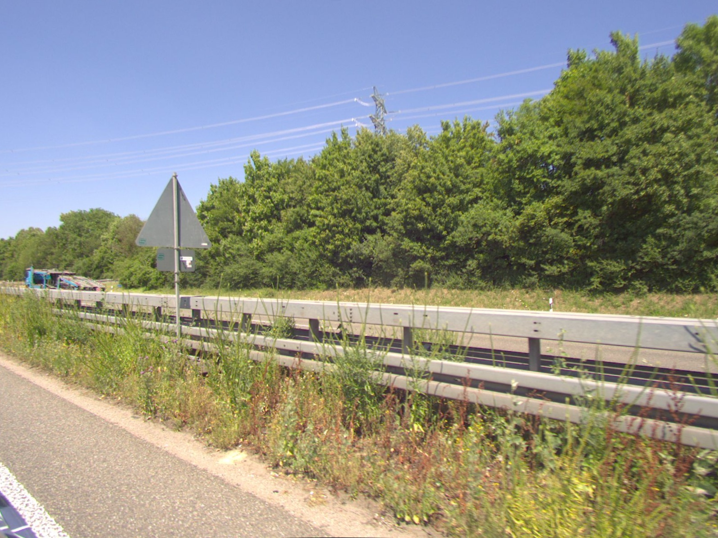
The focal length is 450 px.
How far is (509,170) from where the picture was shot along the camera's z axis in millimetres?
28165

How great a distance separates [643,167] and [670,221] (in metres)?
2.77

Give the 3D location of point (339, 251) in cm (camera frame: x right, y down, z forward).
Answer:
(-154, -133, 3423)

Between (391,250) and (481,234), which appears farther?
(391,250)

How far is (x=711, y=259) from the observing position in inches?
853

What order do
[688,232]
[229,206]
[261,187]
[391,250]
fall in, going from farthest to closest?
[229,206] → [261,187] → [391,250] → [688,232]

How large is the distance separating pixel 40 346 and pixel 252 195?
3573cm

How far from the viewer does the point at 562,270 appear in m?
24.9

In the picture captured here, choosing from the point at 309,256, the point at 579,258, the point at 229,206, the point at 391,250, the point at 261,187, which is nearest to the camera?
the point at 579,258

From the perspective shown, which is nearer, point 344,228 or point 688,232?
point 688,232

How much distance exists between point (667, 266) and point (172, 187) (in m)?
23.0

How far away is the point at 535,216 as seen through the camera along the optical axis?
25422 millimetres

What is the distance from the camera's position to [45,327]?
26.3 feet

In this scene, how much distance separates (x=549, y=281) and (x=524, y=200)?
15.9 feet

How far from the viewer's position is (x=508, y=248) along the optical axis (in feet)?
88.8

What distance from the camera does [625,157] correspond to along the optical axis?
2274 centimetres

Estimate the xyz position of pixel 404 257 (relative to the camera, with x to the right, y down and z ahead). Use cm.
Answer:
(314, -79, 3136)

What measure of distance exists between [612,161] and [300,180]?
25533mm

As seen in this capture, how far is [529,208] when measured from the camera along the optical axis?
2572 cm

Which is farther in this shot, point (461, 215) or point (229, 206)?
point (229, 206)

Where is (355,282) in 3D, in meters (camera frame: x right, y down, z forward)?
(-0.31, 0.99, 34.44)

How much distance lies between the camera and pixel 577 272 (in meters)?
24.9

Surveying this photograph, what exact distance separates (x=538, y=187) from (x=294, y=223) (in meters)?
20.0
